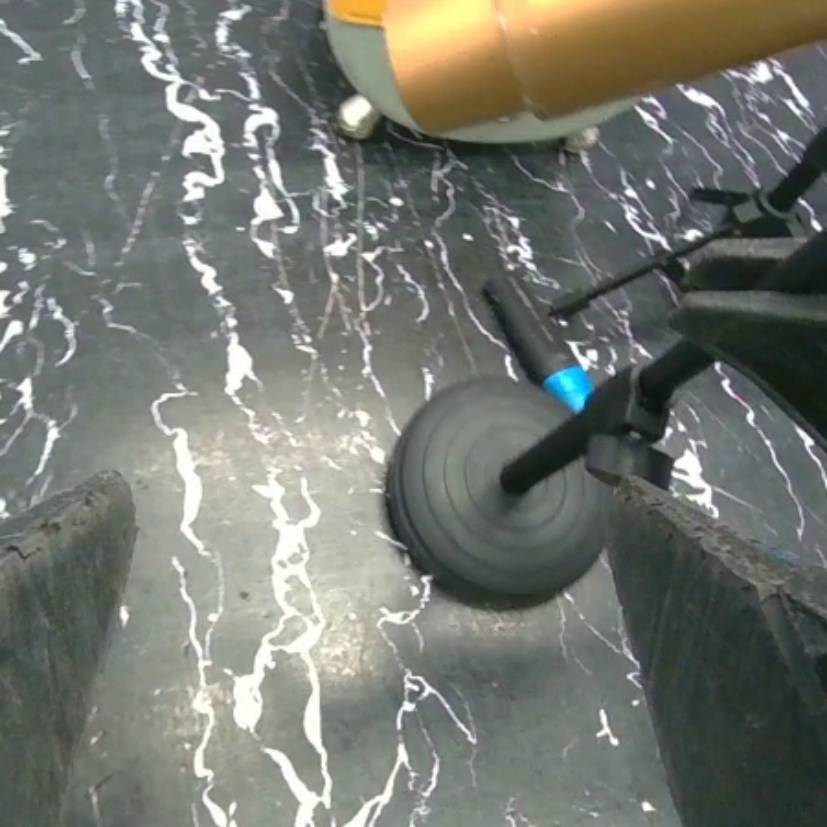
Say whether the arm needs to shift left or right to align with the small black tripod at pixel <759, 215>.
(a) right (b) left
a
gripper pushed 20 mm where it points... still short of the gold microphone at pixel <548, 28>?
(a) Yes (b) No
a
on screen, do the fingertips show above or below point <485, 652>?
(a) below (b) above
b
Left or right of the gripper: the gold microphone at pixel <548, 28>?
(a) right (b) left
a
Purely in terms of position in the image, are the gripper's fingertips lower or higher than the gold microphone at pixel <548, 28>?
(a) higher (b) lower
b
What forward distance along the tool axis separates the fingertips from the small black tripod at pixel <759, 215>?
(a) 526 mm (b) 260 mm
b
